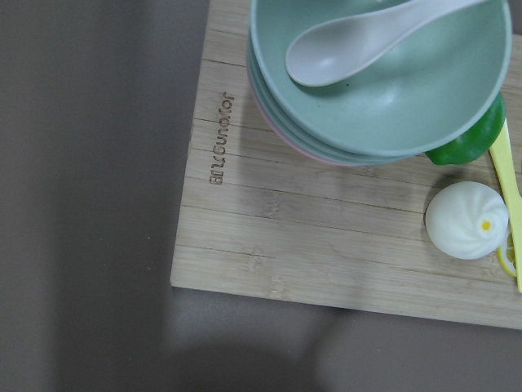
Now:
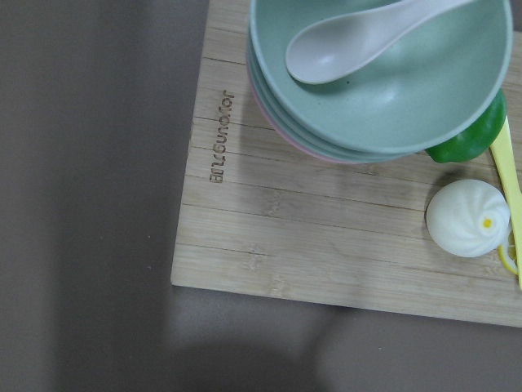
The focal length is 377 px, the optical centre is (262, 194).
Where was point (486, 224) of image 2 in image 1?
[485, 227]
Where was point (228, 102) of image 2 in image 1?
[228, 104]
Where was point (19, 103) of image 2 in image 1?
[20, 104]
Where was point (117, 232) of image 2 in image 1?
[116, 233]
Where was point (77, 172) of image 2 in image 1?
[76, 173]
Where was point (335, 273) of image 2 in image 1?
[334, 275]
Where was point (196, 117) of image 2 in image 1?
[195, 118]
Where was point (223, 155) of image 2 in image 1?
[223, 157]
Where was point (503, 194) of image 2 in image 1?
[502, 197]
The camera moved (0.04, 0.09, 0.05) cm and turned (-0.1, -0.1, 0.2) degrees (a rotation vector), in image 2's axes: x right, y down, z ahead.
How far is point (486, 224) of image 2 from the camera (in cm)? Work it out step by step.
Match in image 1: (485, 227)
Lens distortion: small
Corrected for the turn = (485, 227) rotated by (0.1, 0.1, -0.2) degrees = (486, 226)
Disparity in y = 226 - 224 = 2 px, too small to triangulate
Depth by eye: about 27.0 cm
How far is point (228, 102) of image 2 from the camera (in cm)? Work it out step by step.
Match in image 1: (228, 104)
Lens distortion: small
Corrected for the turn = (228, 104) rotated by (0.1, 0.1, -0.2) degrees = (228, 103)
Disparity in y = 103 - 102 = 1 px, too small to triangulate
Depth by eye: about 28.9 cm
